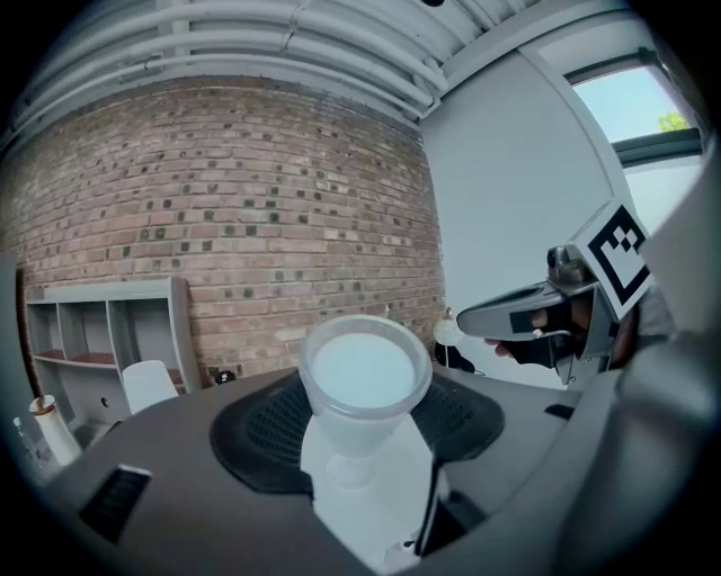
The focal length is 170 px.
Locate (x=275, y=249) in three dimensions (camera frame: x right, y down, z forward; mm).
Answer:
(-323, -141, 605)

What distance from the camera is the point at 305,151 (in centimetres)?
66.0

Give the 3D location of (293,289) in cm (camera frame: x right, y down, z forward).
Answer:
(-25.9, 1.4, 63.7)

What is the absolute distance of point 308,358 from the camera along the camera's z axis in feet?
0.225

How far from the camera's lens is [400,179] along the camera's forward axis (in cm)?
95.0

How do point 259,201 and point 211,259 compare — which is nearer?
point 211,259

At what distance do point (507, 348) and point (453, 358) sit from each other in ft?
2.830

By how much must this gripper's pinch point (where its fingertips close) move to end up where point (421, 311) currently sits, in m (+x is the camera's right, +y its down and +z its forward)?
(0.369, 0.100, 0.886)

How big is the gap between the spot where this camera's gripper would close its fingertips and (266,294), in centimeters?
59.4

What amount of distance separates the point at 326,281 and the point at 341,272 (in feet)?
0.273

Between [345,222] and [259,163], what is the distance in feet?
1.503

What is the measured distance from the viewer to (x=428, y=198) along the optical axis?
1082 millimetres

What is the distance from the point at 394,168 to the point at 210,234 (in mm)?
1044

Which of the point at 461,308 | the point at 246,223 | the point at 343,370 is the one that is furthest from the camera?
the point at 461,308

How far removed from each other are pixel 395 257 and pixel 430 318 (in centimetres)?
47.7

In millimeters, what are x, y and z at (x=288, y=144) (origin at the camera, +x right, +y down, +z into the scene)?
(-328, -656, 619)

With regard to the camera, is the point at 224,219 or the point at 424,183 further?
the point at 424,183

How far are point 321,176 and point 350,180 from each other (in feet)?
0.505

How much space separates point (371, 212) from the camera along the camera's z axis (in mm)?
830

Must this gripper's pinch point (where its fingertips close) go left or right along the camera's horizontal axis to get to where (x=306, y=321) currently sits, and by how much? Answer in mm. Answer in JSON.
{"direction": "left", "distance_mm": 221}

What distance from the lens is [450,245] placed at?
109.0 cm

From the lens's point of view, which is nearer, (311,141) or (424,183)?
(311,141)

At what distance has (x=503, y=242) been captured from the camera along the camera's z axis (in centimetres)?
82.4

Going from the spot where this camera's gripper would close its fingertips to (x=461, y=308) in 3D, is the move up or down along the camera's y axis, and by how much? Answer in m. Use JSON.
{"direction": "down", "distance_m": 0.102}

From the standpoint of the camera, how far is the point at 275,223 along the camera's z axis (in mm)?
604

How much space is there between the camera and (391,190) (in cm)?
90.7

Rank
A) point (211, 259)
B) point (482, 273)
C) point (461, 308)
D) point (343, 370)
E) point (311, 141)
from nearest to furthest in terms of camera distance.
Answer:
point (343, 370) → point (211, 259) → point (311, 141) → point (482, 273) → point (461, 308)
